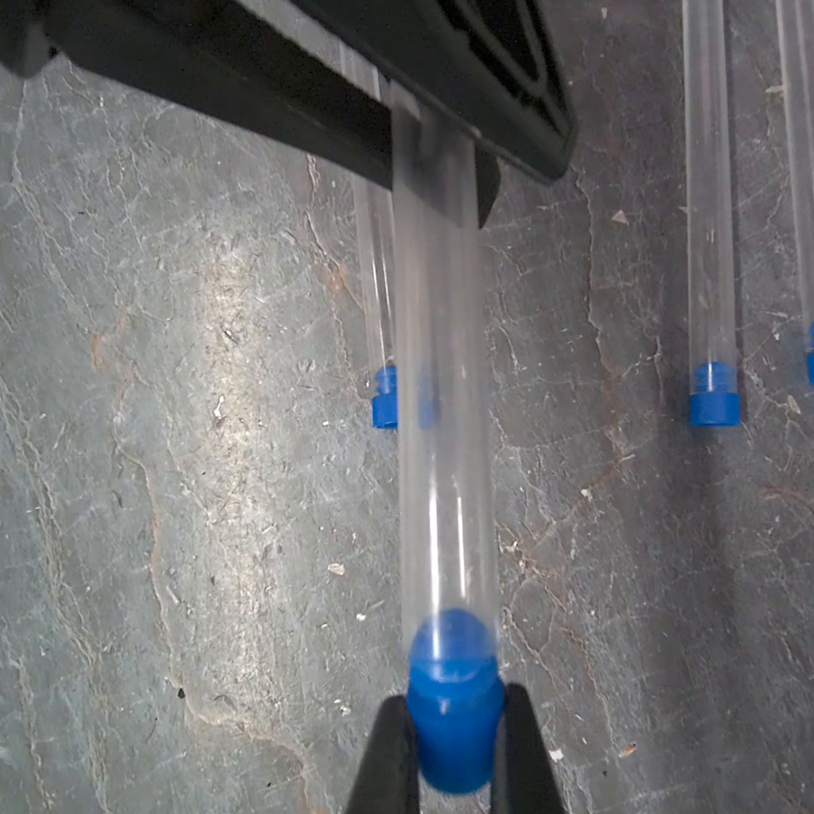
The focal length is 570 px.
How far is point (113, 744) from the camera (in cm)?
22.0
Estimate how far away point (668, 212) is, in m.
0.214
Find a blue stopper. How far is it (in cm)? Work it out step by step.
Pixel: (454, 731)
Edges: (407, 701), (502, 701)
Apparent size = 502 − 407 = 95 px
Actual size ≈ 1.5 cm
Distance from the camera = focal length × actual size / apparent size = 570 × 1.5 / 95 = 9.0 cm
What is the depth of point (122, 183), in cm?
23.5
